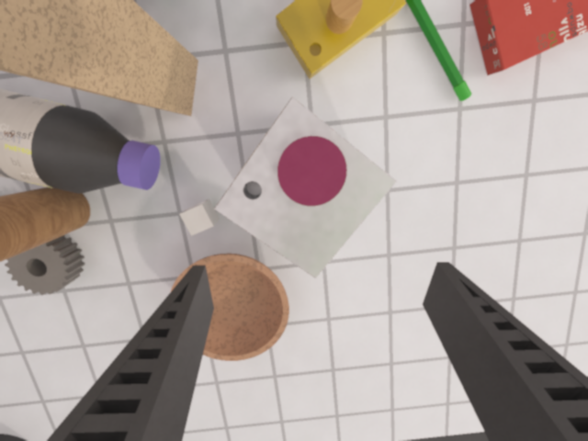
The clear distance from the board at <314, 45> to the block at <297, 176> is 2.5 cm.
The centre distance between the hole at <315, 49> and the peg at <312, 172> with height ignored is 7.0 cm.
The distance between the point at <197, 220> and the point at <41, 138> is 9.6 cm.
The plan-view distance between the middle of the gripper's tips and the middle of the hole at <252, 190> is 3.1 cm.
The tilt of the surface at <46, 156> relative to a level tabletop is 5 degrees.
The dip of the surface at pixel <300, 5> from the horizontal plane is 0 degrees.
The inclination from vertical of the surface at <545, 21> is 90 degrees.
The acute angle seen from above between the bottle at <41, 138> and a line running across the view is 14 degrees.
